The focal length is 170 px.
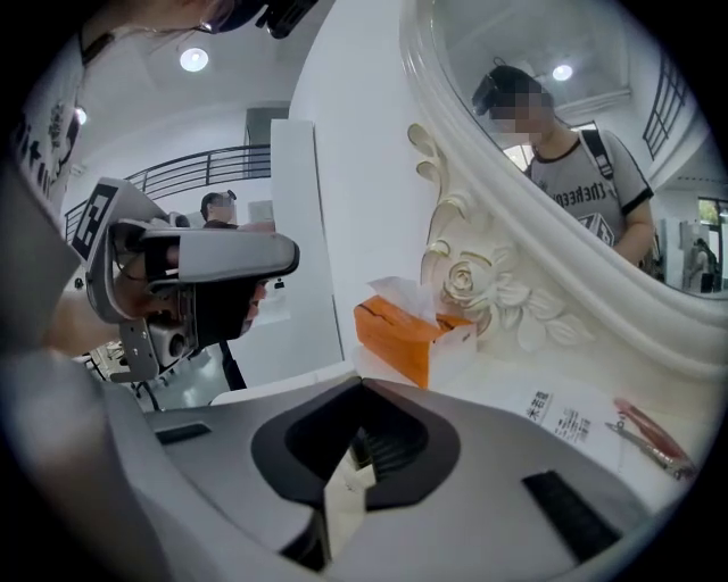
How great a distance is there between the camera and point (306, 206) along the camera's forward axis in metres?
0.800

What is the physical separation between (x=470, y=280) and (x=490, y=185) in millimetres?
100

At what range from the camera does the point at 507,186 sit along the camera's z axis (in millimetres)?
114

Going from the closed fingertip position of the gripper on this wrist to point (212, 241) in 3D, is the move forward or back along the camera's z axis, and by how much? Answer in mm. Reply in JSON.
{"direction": "back", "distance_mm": 27}

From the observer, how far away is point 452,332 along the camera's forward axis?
160mm

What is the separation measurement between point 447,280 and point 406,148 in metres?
0.225

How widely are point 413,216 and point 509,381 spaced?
267 millimetres

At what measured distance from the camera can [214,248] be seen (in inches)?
3.18

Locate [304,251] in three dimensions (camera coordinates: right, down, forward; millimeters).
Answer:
(-305, -192, 819)

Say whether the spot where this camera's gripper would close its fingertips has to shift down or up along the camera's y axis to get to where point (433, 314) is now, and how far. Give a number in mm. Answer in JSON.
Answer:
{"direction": "up", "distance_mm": 25}

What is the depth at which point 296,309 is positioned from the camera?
843 mm

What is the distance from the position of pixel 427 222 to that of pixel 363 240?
0.768 ft

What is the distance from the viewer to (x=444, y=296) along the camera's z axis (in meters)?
0.220

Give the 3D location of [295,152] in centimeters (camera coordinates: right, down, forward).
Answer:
(-37.8, -74.0, 74.2)

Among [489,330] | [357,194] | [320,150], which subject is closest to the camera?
[489,330]

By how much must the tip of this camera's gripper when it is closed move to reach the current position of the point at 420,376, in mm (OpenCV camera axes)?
(64, 37, 56)

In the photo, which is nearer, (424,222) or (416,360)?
(416,360)

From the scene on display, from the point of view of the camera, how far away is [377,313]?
0.237 m

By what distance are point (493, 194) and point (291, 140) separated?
1.081 meters

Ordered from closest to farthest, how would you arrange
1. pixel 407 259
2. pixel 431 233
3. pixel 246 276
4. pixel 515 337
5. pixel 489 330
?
1. pixel 246 276
2. pixel 515 337
3. pixel 489 330
4. pixel 431 233
5. pixel 407 259

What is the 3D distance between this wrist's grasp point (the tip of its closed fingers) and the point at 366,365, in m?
0.123

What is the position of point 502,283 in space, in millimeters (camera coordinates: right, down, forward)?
(141, -7, 150)

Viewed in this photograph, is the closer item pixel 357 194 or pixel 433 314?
pixel 433 314

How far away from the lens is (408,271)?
0.308m

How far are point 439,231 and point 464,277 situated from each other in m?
0.073

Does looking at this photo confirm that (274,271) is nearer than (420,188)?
Yes

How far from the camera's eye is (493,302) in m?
0.165
